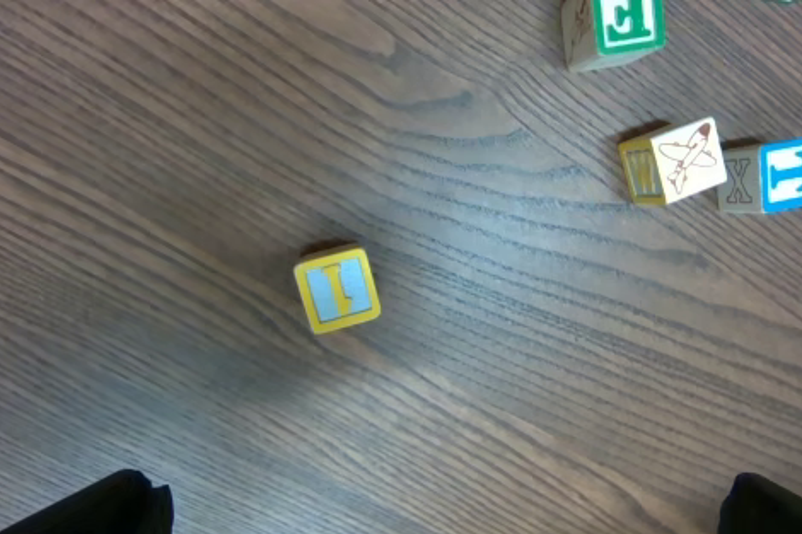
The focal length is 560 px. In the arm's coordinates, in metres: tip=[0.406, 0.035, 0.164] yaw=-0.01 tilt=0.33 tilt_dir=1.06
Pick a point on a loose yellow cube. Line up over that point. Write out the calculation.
Loose yellow cube: at (337, 289)
Spot straight below the gripper: (364, 321)
Error right in the picture ≈ -0.012 m
Error up in the picture ≈ 0.019 m
Picture right, in the arm's axes = (cos(yaw), sin(yaw)) = (cos(-0.01), sin(-0.01)) = (1.000, -0.010)
Picture up, in the arm's axes = (-sin(yaw), cos(yaw)) = (0.010, 1.000)
Move = error right × picture right + error up × picture up = -0.012 × (1.000, -0.010) + 0.019 × (0.010, 1.000) = (-0.012, 0.019) m
New position = tip + move = (0.406, 0.035) + (-0.012, 0.019) = (0.394, 0.054) m
Length of the move = √((-0.012)² + 0.019²) = 0.022 m
Lined up before the move (within 0.02 m)? 0.022 ≥ 0.02, so no
